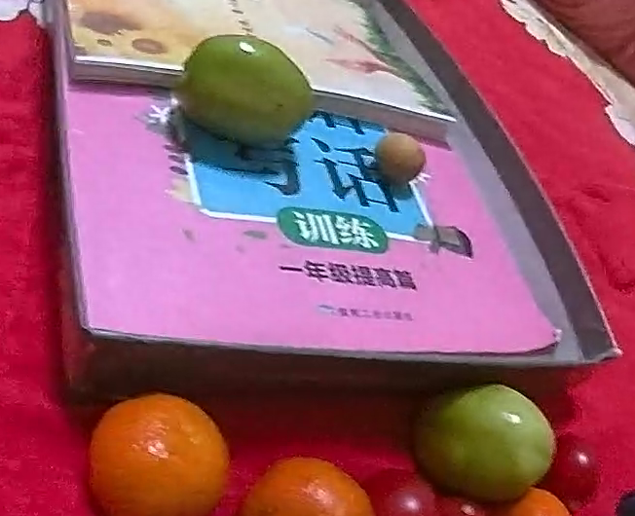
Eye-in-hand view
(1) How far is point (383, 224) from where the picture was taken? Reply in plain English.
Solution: In this image, the depth of point (383, 224) is roughly 261 mm.
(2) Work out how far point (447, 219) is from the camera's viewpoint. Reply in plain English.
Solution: The distance from the camera to point (447, 219) is 289 mm.
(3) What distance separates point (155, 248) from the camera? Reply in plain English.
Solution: The scene depth at point (155, 248) is 196 mm.
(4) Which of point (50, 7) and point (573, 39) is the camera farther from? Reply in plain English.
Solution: Checking point (50, 7) against point (573, 39), the farther from the camera turns out to be point (573, 39).
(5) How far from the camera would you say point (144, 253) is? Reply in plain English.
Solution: Point (144, 253) is at a depth of 193 mm.
